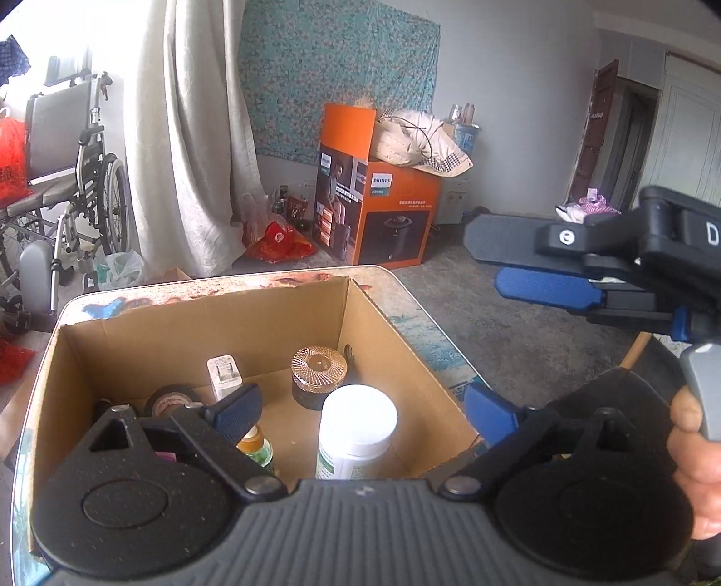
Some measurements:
the white-capped plastic bottle at (356, 434) z-depth: 19.8 centimeters
the open cardboard box at (202, 329) z distance from camera: 30.3 centimeters
range the spot at (412, 444) to the open cardboard box at (202, 329): 22.6 centimeters
shallower of the spot at (491, 127) and the spot at (412, 444): The spot at (412, 444)
the spot at (491, 127) / the spot at (267, 110) distance: 174.4 centimeters
the spot at (267, 110) camera depth: 164.3 centimeters
the spot at (487, 343) range from camera: 127.5 centimeters
the spot at (169, 256) depth (from camera): 118.9 centimeters
